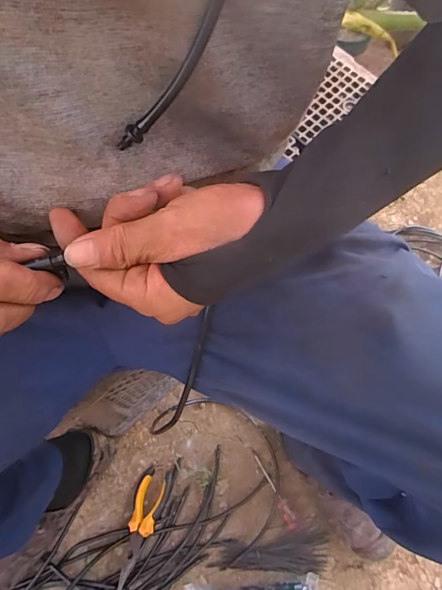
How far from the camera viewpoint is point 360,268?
26.9 cm

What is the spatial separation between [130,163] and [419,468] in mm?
243

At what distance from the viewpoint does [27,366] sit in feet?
1.048

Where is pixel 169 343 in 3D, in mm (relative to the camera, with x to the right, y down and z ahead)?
(-42, 40, 322)

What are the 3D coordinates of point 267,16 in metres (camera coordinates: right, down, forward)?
(0.022, -0.133, 0.189)

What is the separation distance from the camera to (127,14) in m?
0.167

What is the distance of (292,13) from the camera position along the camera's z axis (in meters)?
0.190

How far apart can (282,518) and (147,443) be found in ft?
0.812

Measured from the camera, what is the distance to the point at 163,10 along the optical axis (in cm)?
16.7

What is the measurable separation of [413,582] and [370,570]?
0.211 ft

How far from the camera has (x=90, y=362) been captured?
331 millimetres

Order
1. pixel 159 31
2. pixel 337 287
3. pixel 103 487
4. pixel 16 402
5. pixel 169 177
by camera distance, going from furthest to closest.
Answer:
pixel 103 487
pixel 16 402
pixel 337 287
pixel 169 177
pixel 159 31

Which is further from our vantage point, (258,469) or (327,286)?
(258,469)

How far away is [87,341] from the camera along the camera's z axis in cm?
31.8

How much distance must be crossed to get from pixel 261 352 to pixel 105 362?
137 millimetres

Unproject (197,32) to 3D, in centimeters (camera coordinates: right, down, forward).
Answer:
(-1.0, -11.8, 17.8)

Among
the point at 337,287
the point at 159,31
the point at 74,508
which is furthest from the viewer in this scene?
the point at 74,508

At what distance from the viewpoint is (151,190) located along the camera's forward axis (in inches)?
8.15

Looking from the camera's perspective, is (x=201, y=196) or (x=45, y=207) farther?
(x=45, y=207)

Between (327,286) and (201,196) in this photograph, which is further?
(327,286)

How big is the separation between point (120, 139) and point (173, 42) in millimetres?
59

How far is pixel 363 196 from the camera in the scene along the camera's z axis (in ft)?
0.635

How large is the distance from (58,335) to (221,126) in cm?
19.5
